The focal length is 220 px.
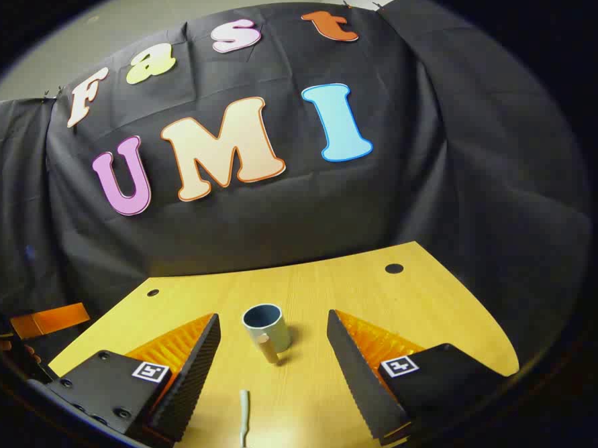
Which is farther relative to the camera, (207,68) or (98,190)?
(98,190)

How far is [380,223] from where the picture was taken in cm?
72.3

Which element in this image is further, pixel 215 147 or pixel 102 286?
pixel 102 286

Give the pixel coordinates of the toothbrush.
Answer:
[244, 419]

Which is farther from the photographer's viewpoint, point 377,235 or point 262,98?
point 377,235

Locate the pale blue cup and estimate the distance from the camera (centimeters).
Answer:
(268, 330), 32.3 centimeters

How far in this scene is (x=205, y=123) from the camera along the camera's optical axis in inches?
23.21

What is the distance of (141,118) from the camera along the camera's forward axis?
21.08 inches

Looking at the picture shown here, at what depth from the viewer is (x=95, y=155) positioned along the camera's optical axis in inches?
21.03

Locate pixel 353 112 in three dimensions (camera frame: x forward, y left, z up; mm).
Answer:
(603, -189, 407)

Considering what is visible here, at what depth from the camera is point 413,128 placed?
610 millimetres

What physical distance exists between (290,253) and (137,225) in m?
0.60

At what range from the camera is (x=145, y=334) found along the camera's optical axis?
0.41 metres

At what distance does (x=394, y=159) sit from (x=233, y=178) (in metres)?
0.54

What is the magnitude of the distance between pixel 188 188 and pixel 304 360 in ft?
2.15

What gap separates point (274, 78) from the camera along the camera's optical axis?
569mm

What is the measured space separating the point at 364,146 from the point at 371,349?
0.67m

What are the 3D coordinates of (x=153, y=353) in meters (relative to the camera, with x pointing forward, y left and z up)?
(0.073, 0.072, -0.077)

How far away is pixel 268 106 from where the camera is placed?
599 millimetres

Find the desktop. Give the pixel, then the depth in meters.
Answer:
(419, 298), 0.419 meters
